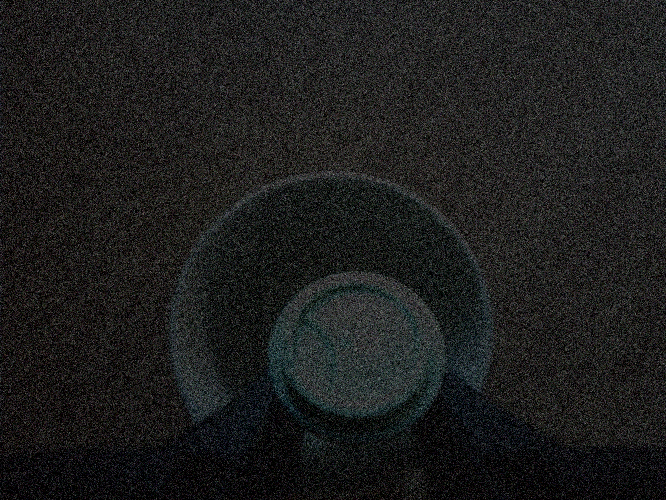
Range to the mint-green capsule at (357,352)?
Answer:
9.3 cm
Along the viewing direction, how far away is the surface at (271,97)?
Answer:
20.9 cm
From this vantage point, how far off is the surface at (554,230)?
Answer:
21.5 cm
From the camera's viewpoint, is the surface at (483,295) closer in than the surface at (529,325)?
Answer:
yes
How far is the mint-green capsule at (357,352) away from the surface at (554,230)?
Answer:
15.8 cm
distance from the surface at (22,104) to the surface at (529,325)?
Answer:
23.5 cm
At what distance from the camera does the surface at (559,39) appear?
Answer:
22.7 cm
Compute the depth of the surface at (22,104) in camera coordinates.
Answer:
19.8 cm
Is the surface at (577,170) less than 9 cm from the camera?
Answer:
no
